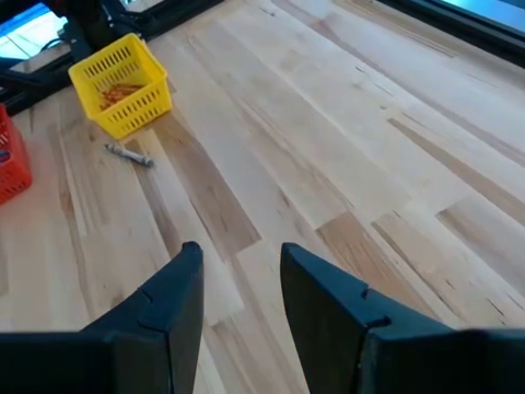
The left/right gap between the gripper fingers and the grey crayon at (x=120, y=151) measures 5in to the left.
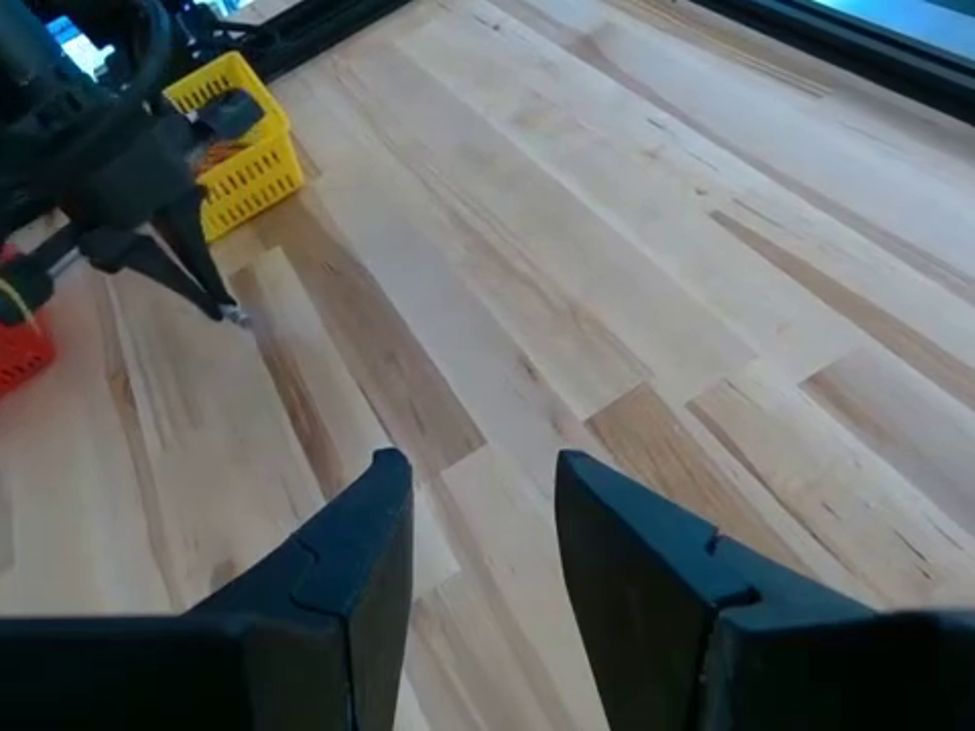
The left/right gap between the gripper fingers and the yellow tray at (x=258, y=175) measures 5in to the left.
